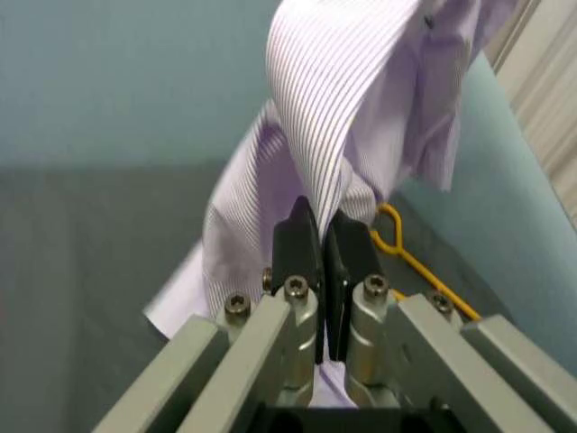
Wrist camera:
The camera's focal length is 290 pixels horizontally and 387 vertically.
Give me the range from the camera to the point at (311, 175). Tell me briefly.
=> About 5.1 in.
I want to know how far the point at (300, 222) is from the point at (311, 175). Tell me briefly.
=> It's about 0.6 in.
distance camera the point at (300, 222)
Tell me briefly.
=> Close to 5.0 in.
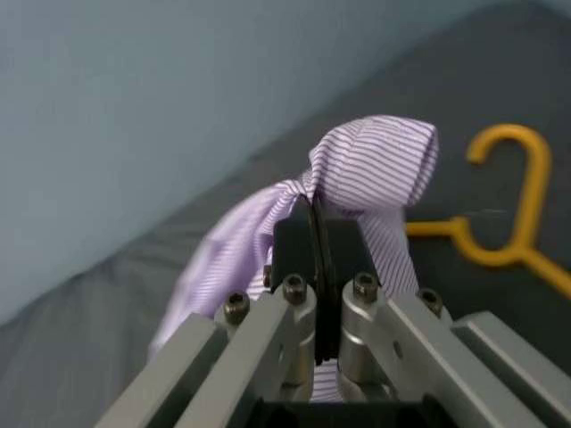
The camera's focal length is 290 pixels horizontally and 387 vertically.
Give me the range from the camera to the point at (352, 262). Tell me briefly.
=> About 4.4 in.
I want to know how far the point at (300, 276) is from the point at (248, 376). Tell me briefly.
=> It's about 1.5 in.
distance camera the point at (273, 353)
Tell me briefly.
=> Close to 3.0 in.
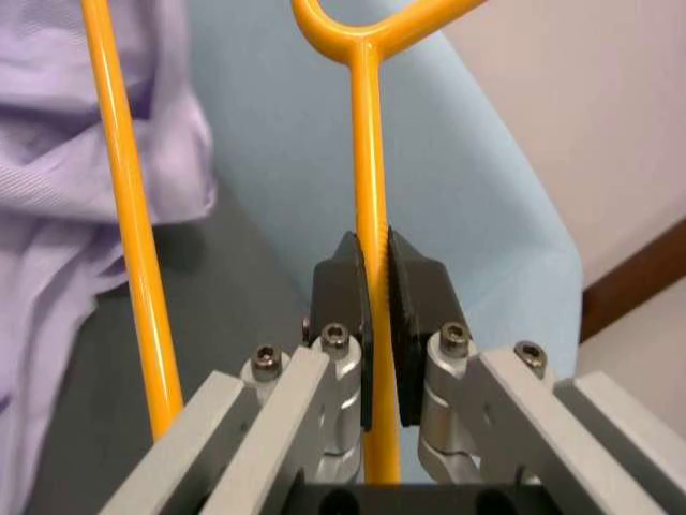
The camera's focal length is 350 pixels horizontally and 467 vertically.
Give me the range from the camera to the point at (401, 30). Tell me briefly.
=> About 5.6 in.
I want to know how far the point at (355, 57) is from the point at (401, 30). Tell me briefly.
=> It's about 0.8 in.
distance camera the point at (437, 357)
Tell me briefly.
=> Close to 3.5 in.
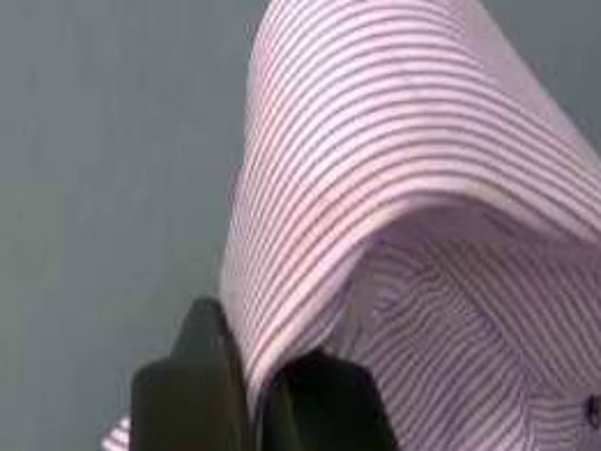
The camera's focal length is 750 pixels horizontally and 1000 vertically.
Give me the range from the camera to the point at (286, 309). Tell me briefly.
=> About 4.8 in.
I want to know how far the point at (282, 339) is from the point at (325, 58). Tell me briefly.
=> It's about 1.5 in.
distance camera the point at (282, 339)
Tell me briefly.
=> Close to 4.8 in.
